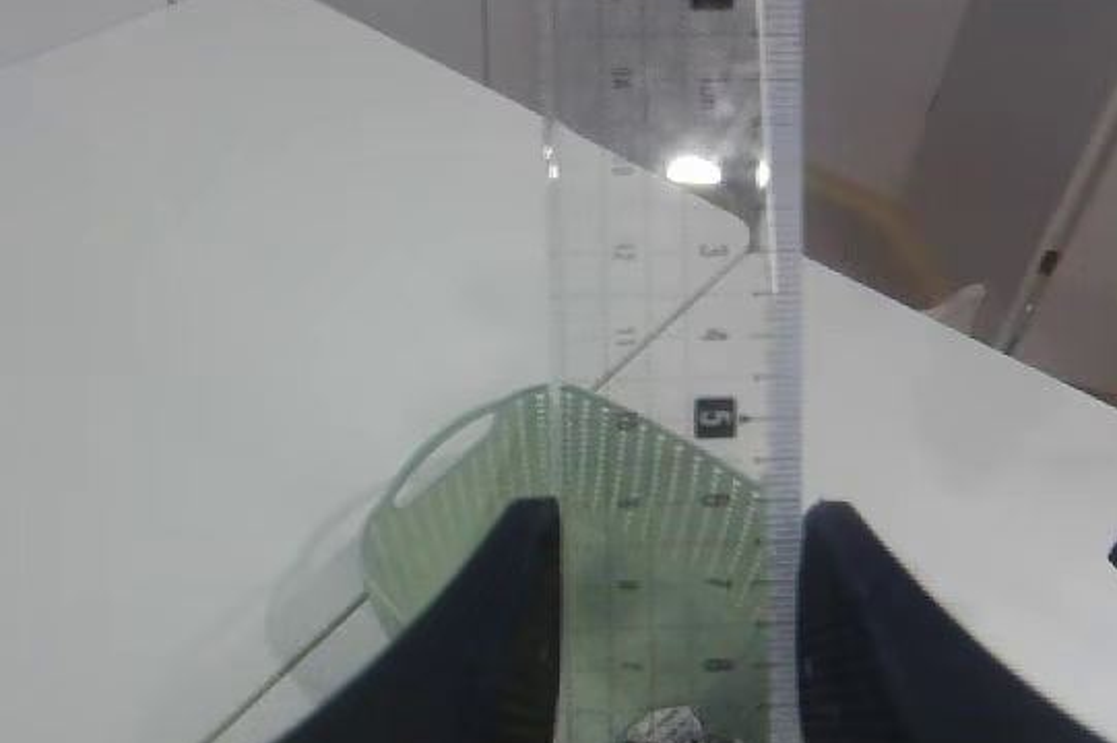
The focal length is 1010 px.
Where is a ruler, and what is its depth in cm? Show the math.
Location: (672, 38)
Opposite edges: (553, 388), (799, 387)
Size in the image = sqrt((799 - 553)^2 + (388 - 387)^2) = 246 px
True size: about 2.8 cm
Distance = focal length * true size / size in the image = 1010 * 2.8 / 246 = 11.5 cm
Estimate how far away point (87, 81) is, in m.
0.890
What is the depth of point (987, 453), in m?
0.655
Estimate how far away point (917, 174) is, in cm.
182.9
